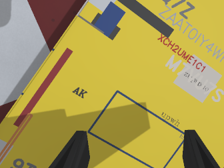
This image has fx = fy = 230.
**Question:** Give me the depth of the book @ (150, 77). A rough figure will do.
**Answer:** ~118 mm

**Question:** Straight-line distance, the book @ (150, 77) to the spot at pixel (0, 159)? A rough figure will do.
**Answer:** ~83 mm

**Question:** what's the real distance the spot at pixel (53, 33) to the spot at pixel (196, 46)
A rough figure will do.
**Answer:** ~75 mm

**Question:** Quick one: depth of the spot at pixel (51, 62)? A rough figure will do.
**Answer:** ~114 mm

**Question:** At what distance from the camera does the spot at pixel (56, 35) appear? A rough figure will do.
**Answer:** ~123 mm

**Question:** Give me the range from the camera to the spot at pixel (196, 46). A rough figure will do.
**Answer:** ~114 mm

